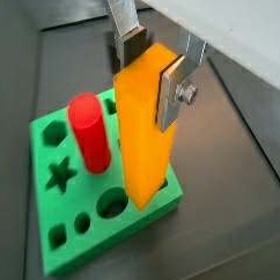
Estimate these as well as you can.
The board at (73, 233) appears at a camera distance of 0.279m.
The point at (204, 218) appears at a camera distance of 0.340m.
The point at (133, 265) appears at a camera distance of 0.305m.
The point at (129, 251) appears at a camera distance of 0.315m.
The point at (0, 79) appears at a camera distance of 0.406m.
